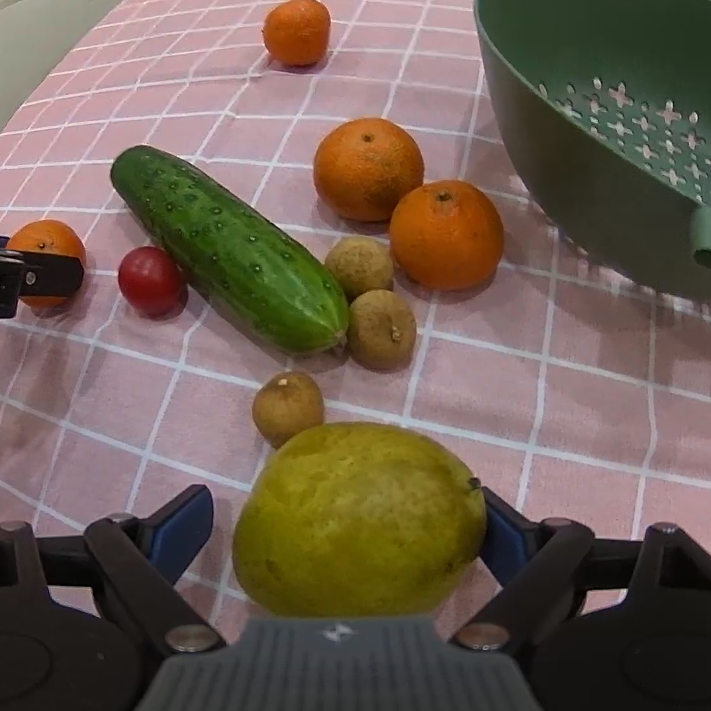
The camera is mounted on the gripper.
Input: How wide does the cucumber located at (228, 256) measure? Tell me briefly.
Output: It's about 1.5in across.
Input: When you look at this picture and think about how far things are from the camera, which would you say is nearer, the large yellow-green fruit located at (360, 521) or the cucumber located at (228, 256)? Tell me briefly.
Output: Pretty sure it's the large yellow-green fruit.
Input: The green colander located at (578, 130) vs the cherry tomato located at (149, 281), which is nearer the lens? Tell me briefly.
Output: The green colander, I think.
